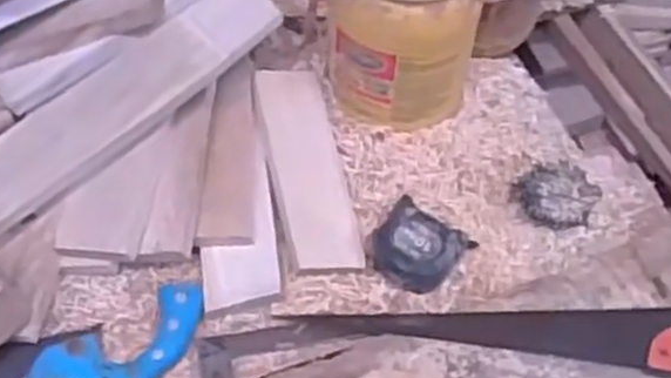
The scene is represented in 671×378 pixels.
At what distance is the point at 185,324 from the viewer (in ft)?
2.730

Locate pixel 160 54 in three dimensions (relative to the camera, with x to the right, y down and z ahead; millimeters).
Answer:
(-171, -131, 870)

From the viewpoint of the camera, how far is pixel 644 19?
4.612ft

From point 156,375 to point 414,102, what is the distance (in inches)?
15.16

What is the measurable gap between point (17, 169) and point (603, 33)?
0.753 metres

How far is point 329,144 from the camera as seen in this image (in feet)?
3.116

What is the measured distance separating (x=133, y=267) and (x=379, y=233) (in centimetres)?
24.5

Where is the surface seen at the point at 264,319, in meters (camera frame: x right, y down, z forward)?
(-0.069, 0.127, 0.861)

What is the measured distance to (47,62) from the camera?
898 mm

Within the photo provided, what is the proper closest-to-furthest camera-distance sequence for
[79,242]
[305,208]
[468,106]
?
[79,242]
[305,208]
[468,106]

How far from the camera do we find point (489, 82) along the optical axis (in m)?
1.051

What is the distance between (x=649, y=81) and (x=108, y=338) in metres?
0.732

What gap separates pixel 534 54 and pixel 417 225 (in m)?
0.580

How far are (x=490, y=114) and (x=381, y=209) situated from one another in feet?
0.658

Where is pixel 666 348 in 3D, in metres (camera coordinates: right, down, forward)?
(0.305, 0.146, 0.807)

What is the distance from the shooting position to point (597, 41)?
116.6 centimetres

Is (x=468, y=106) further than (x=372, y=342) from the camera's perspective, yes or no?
Yes

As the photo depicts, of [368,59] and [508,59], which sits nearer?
[368,59]

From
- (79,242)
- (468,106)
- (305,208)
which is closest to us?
(79,242)

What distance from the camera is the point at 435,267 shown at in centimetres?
86.0

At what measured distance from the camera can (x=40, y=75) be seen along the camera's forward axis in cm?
90.5

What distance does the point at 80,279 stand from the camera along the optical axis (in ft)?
2.805
